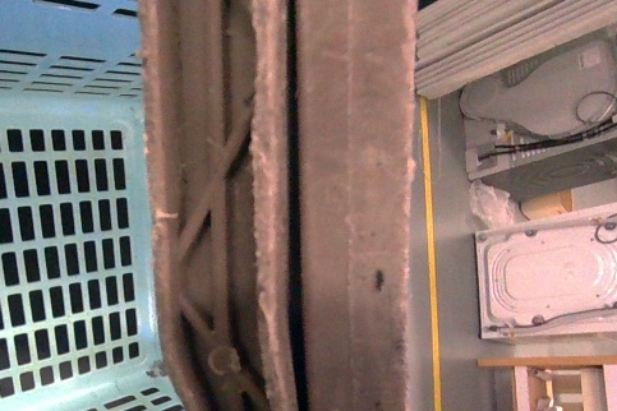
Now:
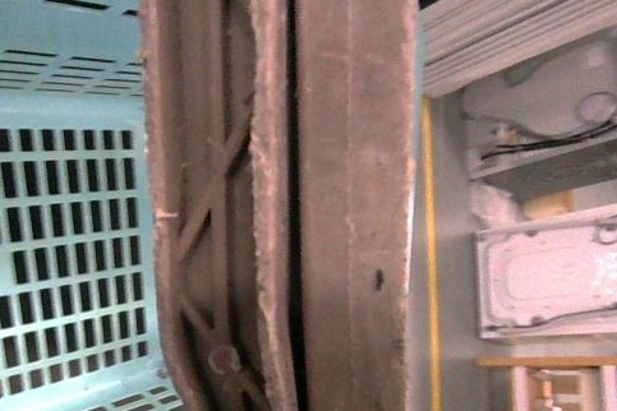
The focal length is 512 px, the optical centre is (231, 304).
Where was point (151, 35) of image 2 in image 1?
moved
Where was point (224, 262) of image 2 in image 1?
moved
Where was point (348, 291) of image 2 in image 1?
moved
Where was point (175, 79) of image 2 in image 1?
moved
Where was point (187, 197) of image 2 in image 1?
moved
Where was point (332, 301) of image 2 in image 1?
moved
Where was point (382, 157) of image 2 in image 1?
moved
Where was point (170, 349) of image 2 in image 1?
moved
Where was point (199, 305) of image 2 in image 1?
moved
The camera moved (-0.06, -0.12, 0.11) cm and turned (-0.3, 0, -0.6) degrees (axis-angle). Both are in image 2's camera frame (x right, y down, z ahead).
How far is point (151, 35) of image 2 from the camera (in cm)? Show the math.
In image 1: it moved, so can't triangulate
Depth ~ 7.7 cm
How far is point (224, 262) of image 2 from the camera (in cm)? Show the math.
In image 1: it moved, so can't triangulate
Depth ~ 8.0 cm
